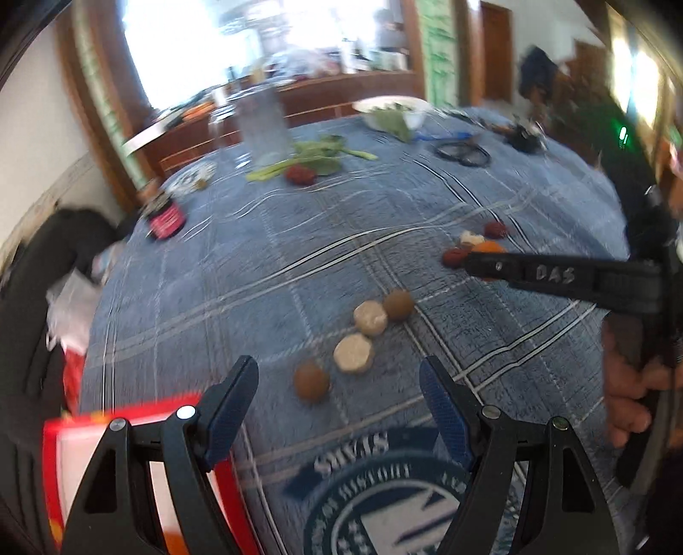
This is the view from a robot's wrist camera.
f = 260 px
Depth of point [278, 316] from the viewer (cm)? Number only. 21.5
what's the real distance point [447, 186] to point [440, 154]
Report lengths in cm. Number only. 10.8
Is point [494, 375] further away from the camera than point [396, 66]? no
Give me the range from the camera to point [447, 186]. Report lengths in cm. Number only. 28.9
Compare point [319, 268] with point [287, 220]: which one is closer to the camera? point [319, 268]
